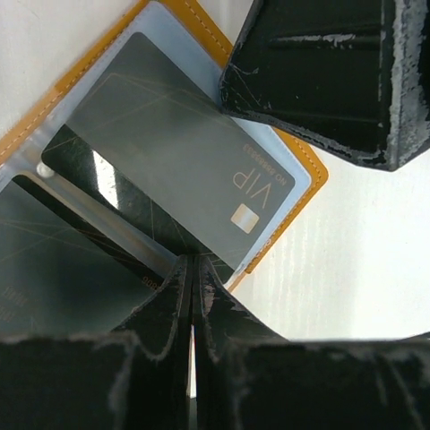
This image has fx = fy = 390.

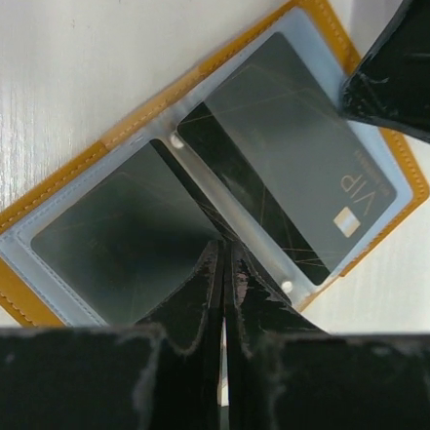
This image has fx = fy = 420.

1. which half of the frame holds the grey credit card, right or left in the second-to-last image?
Left.
